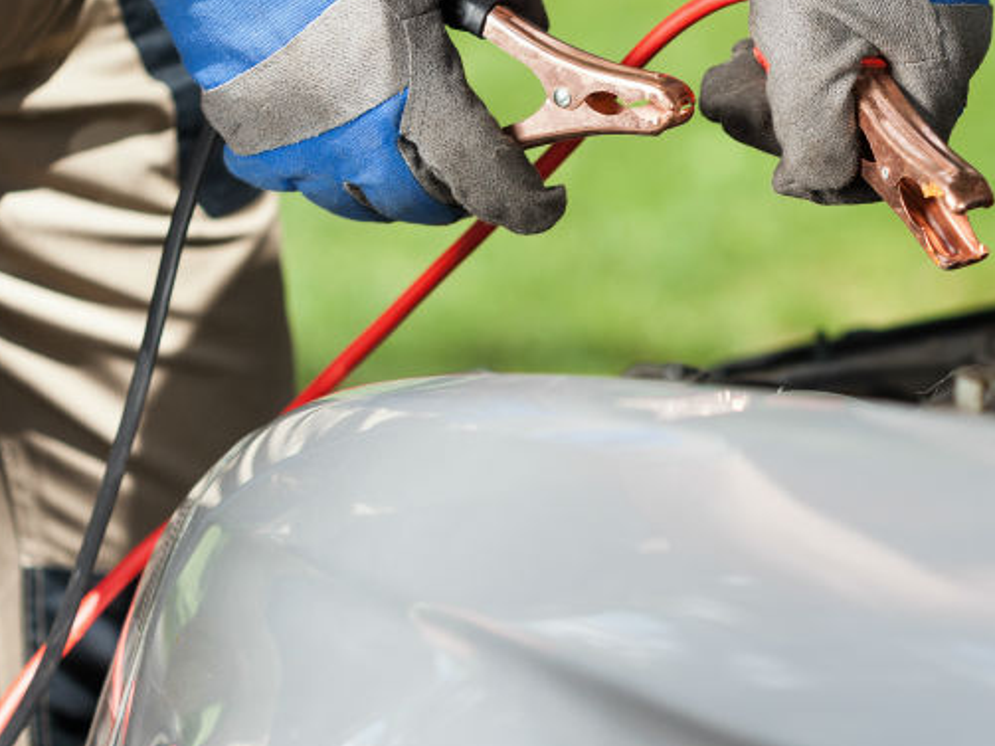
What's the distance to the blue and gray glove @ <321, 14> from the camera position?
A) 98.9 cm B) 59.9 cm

A)

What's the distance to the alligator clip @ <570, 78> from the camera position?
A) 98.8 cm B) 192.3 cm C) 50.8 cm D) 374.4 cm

A)

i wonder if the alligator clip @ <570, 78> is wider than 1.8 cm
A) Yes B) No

A)

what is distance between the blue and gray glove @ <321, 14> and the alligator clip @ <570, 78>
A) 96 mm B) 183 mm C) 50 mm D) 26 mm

A)

